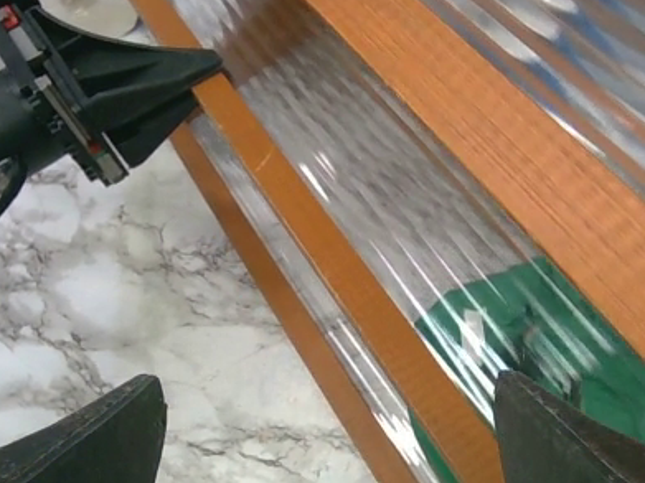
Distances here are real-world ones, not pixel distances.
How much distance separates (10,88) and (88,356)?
0.23 metres

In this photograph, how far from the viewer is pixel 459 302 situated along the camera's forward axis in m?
0.29

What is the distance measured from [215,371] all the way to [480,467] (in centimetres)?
27.4

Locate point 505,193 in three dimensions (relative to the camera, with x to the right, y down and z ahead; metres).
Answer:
(0.060, -0.015, 0.210)

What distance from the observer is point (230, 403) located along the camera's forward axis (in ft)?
1.48

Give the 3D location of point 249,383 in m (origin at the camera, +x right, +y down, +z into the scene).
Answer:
(-0.051, 0.101, 0.455)

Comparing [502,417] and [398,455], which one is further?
[398,455]

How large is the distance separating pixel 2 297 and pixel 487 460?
1.577ft

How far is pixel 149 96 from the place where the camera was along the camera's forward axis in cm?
37.1

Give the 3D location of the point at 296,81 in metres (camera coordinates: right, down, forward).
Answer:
(-0.014, -0.088, 0.372)

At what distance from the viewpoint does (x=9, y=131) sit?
36.5 cm

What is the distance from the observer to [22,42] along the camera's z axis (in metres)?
0.38

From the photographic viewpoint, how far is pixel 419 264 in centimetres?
30.4

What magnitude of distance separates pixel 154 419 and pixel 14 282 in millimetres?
495

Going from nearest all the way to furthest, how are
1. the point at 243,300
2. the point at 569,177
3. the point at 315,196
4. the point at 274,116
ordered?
the point at 569,177 < the point at 315,196 < the point at 274,116 < the point at 243,300

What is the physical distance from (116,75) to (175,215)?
18.8cm

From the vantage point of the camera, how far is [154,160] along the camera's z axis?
593 mm

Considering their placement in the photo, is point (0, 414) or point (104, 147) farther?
point (0, 414)

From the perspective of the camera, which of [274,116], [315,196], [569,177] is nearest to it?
[569,177]

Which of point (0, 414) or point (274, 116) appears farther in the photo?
point (0, 414)

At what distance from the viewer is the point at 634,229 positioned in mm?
191

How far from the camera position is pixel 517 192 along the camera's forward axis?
0.21 metres

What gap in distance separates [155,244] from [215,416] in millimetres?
164
